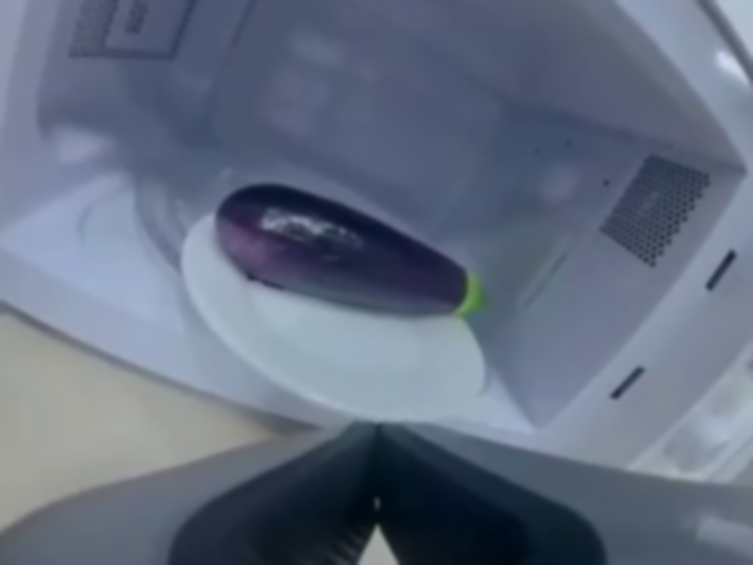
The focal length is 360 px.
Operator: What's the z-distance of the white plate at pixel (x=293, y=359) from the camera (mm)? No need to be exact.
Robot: 134 mm.
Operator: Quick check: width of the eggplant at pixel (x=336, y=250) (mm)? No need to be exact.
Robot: 39 mm.
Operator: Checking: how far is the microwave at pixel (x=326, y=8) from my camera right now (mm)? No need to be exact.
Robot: 290 mm.
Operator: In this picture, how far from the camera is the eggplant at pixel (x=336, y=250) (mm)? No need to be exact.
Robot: 145 mm.
